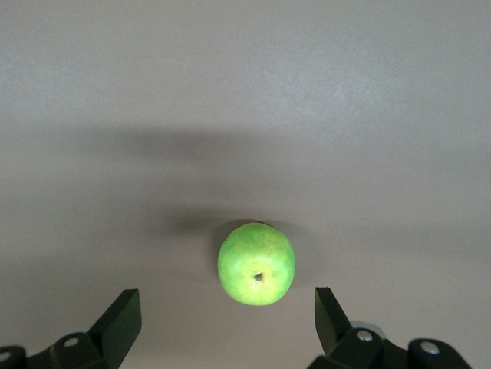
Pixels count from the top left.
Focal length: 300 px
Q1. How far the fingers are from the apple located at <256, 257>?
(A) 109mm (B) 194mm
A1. A

